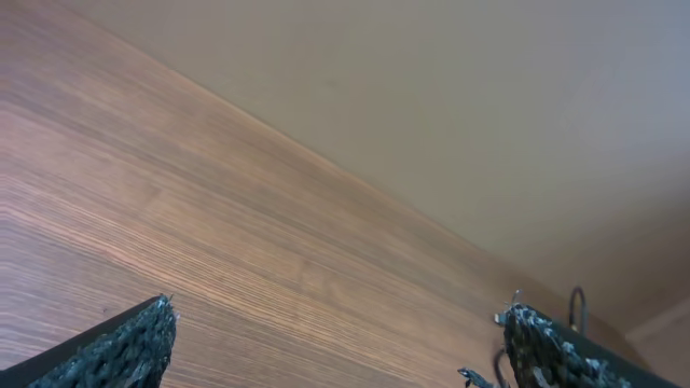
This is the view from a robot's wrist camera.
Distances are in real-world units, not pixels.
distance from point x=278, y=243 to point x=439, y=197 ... 410 millimeters
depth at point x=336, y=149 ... 636 millimeters
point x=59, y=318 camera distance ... 208 millimeters
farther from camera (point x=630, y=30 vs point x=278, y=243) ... point x=630, y=30
